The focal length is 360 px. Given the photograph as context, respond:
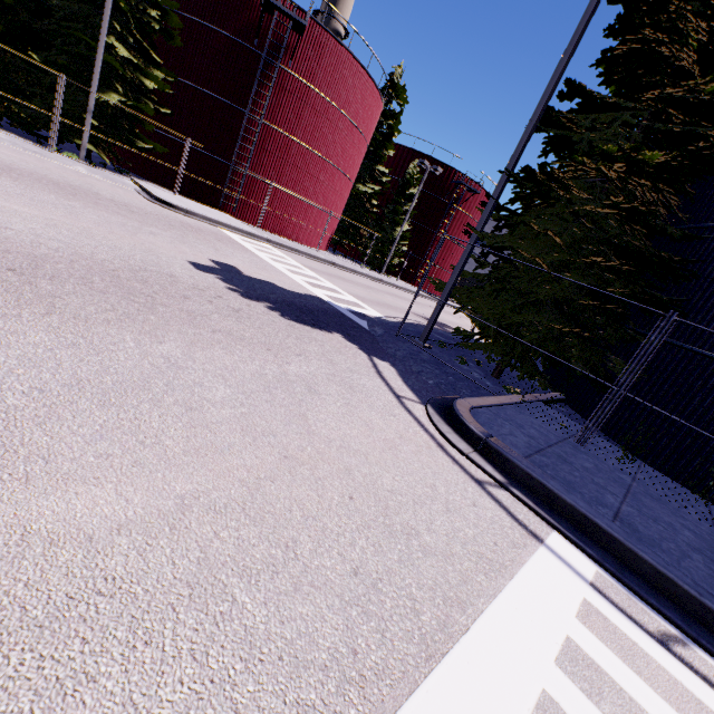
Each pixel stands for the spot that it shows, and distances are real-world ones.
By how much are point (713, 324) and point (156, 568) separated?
1182cm

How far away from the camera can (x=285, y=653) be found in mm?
1958

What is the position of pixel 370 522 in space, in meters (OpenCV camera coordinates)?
(0.12, 1.47, 3.16)

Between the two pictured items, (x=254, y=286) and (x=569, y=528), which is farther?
(x=254, y=286)

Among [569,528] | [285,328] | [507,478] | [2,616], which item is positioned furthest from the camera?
[285,328]

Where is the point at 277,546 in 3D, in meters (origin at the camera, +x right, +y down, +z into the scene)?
(-0.57, 1.35, 2.55)

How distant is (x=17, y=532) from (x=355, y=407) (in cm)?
371

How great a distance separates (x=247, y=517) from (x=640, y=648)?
361cm

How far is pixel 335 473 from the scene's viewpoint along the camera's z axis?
3582 mm

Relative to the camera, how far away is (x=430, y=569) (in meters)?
2.95

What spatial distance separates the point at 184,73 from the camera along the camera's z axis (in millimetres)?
20781

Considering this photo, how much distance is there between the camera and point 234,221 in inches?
797

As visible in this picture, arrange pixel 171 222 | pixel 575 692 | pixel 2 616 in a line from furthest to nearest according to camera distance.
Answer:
1. pixel 171 222
2. pixel 575 692
3. pixel 2 616

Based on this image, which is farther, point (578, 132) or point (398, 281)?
point (398, 281)

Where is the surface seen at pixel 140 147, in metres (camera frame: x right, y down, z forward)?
(-12.22, -11.78, 20.11)

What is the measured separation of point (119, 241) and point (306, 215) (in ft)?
66.4

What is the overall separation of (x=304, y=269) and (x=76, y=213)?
8753 millimetres

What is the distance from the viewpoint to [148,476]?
2.63m

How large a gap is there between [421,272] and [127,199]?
3088 cm

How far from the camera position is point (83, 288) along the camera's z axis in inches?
198

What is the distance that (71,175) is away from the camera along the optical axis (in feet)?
43.2

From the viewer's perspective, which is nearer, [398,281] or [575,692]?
[575,692]

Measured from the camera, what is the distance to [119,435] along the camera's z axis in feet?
9.42
